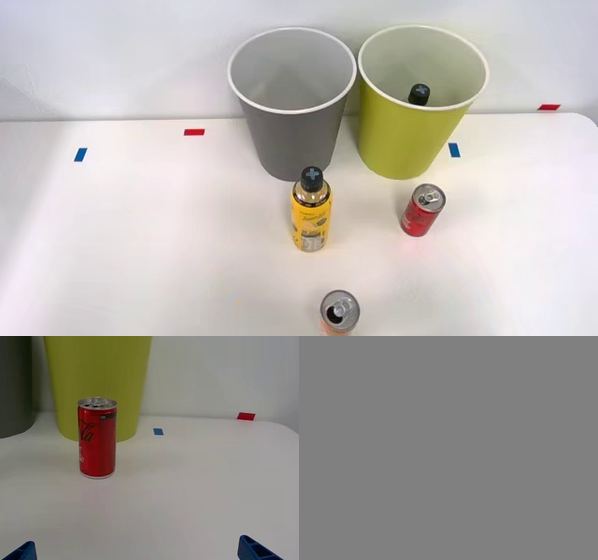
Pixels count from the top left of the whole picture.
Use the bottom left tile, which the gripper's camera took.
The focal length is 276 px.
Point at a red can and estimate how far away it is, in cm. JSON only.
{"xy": [97, 437], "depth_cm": 35.9}
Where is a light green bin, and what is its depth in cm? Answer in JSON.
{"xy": [96, 361], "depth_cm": 42.3}
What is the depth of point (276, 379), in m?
0.648
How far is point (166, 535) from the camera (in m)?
0.304
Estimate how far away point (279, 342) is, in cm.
60.5
